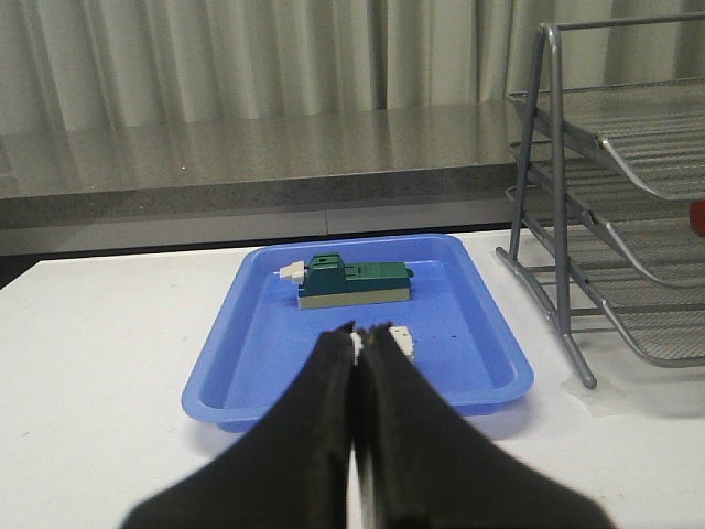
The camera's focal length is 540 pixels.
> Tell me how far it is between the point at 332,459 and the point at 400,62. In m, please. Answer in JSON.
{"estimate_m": 1.226}
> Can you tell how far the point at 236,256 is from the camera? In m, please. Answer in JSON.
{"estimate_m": 0.733}
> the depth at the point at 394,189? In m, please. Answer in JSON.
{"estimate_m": 0.736}
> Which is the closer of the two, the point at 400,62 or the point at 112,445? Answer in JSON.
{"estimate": "point at 112,445"}
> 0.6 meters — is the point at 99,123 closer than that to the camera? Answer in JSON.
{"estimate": false}
